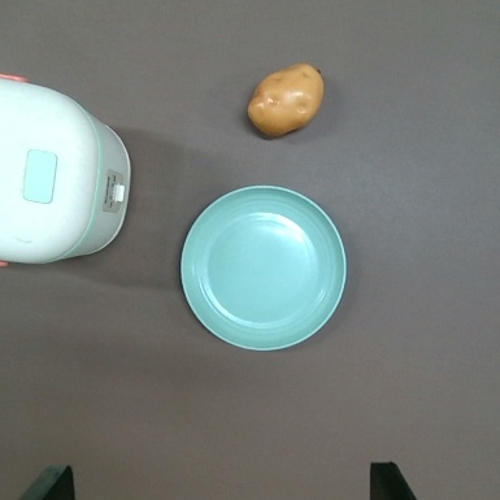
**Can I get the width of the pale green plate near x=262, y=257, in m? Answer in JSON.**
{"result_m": 0.196}

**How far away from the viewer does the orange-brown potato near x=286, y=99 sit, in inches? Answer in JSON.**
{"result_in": 21.6}

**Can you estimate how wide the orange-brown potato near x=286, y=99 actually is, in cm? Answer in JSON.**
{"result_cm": 8.8}

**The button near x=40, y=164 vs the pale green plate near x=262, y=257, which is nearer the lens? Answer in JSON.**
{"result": "button"}

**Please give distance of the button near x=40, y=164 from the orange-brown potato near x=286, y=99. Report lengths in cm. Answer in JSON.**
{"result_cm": 26.8}

